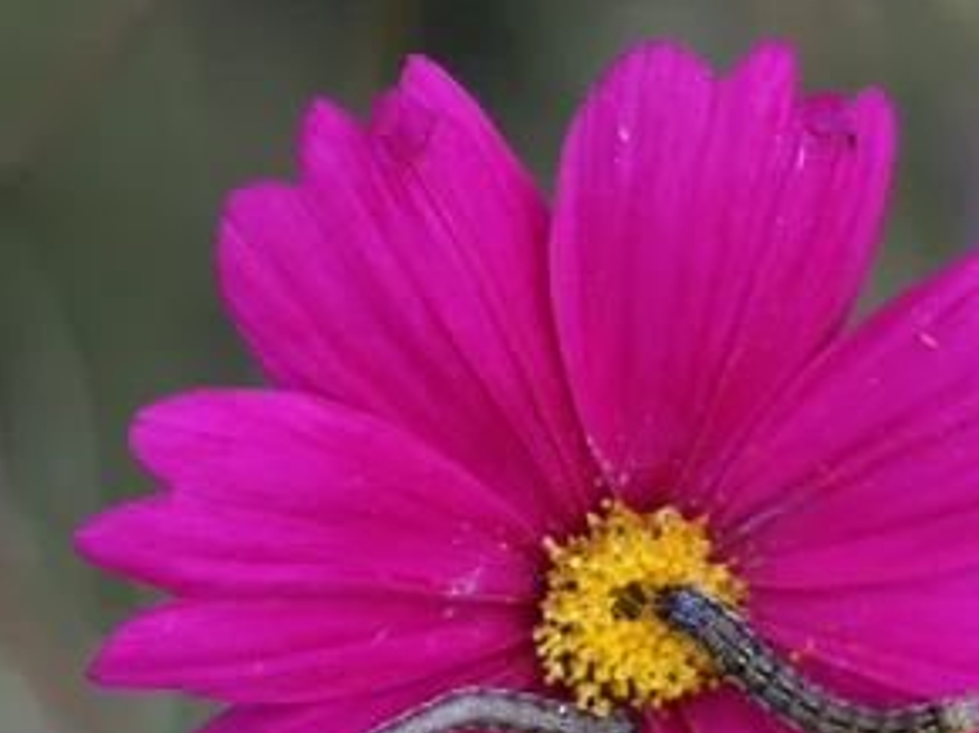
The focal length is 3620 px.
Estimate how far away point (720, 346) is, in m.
0.224
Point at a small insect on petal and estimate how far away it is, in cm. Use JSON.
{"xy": [808, 694], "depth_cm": 22.7}
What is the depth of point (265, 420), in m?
0.209
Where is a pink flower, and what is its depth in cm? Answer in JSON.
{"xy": [524, 552], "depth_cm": 23.2}
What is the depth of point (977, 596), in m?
0.227
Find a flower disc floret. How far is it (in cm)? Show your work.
Position in the image: (626, 609)
Endpoints: (592, 711), (663, 508)
Apparent size = sqrt((663 - 592)^2 + (711 - 508)^2) = 215 px
Actual size: about 1.4 cm
Depth = focal length * actual size / apparent size = 3620 * 1.4 / 215 = 23.6 cm
